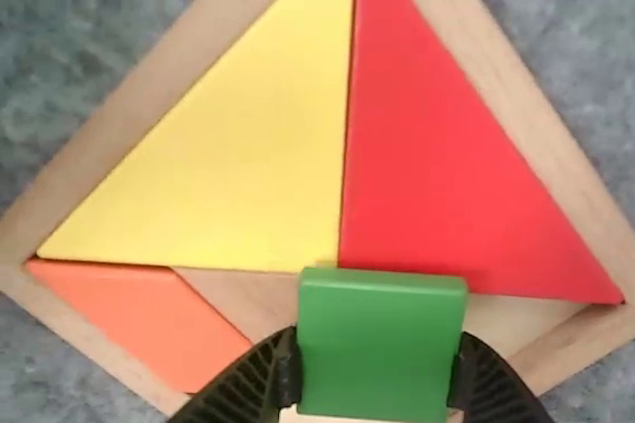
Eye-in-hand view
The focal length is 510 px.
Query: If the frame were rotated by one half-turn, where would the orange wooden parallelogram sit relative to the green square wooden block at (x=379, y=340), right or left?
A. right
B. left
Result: A
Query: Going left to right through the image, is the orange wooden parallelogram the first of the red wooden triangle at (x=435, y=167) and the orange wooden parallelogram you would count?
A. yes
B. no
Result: A
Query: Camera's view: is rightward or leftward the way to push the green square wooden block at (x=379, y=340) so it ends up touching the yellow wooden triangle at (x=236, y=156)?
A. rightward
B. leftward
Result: B
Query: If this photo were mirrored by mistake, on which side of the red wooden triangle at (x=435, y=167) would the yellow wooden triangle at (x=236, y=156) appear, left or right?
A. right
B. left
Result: A
